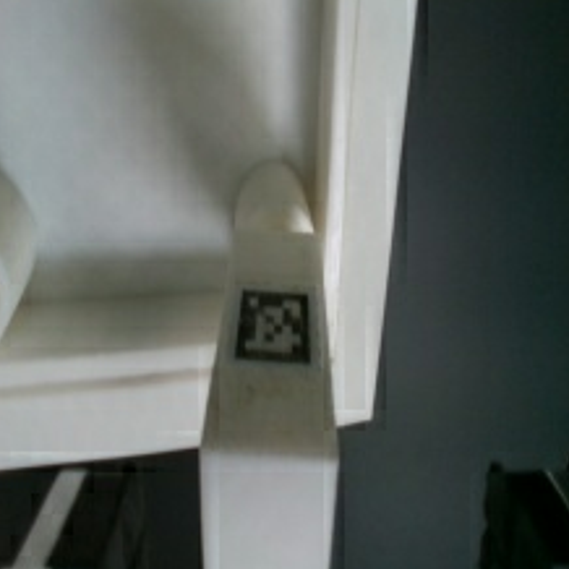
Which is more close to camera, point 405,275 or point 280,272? point 280,272
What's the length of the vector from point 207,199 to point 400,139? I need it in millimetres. approximately 80 mm
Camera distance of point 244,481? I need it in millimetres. approximately 90 mm
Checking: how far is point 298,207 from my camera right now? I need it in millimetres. approximately 157 mm
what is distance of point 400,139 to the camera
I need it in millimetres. approximately 152 mm
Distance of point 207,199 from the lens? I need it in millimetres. approximately 175 mm
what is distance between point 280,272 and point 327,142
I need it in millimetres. approximately 41 mm
